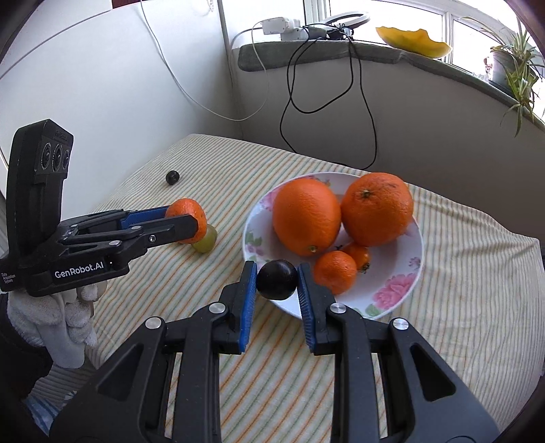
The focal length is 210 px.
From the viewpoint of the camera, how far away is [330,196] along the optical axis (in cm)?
17.8

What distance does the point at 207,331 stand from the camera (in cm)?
6.2

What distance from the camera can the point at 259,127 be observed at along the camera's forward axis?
59.6 cm

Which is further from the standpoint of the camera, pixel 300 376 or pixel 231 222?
pixel 231 222

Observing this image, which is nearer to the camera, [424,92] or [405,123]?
[424,92]

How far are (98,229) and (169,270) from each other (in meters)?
0.10

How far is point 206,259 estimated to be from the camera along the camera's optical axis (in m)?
0.22

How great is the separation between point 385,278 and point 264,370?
5.09 inches

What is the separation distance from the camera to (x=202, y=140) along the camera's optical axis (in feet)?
1.39

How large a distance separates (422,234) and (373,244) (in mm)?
94

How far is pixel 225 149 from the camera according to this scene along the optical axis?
38.4 centimetres

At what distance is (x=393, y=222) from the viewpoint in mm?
153

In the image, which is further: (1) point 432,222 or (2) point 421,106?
(2) point 421,106

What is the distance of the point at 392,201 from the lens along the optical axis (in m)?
0.15

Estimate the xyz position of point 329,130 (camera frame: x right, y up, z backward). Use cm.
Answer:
(13.9, 21.7, -48.6)

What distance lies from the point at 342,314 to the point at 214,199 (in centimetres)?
25.0

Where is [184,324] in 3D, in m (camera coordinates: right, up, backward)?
(-0.035, -0.043, -0.069)

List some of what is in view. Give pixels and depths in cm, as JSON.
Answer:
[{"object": "dark plum", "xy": [276, 279], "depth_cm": 10.7}]
